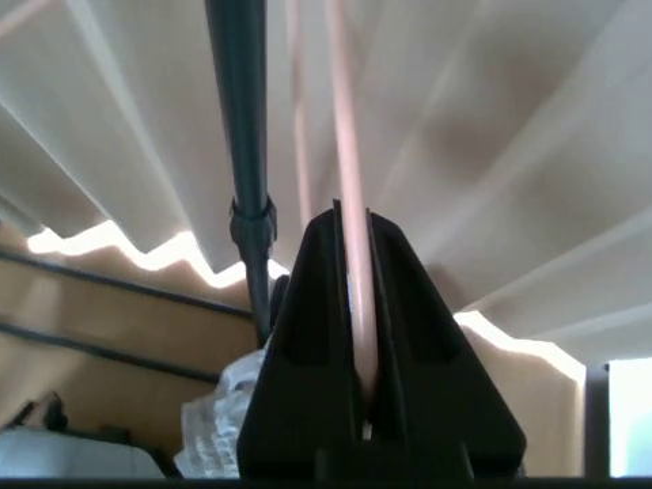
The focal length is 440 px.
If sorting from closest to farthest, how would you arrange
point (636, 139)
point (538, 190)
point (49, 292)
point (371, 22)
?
point (371, 22) < point (636, 139) < point (538, 190) < point (49, 292)

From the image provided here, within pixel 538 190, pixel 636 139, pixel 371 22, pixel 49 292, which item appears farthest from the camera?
pixel 49 292

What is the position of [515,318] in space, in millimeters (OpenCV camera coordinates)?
(426, 167, 998)

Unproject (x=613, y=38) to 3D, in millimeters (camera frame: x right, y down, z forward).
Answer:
(223, -160, 343)

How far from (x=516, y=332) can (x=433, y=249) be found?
1.454ft

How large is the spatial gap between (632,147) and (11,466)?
923mm

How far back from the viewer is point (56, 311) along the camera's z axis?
3.220 feet

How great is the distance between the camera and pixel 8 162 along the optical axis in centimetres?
67.8

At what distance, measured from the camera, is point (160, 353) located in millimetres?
986

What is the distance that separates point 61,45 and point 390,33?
32.4 centimetres

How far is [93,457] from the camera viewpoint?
2.311ft

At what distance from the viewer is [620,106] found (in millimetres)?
412

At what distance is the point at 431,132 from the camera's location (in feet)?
1.587

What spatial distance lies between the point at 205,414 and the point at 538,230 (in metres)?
0.545

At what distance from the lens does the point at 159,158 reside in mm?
621

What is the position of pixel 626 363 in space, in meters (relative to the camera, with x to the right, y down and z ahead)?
(0.668, 0.264, 0.979)

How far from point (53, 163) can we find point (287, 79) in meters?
0.469

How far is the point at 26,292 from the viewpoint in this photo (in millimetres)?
984

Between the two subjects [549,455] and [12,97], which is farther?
[549,455]

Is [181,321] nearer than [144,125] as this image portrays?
No

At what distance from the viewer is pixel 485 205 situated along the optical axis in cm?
61.3

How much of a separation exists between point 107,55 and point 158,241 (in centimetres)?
61.7

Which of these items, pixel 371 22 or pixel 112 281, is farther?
pixel 112 281
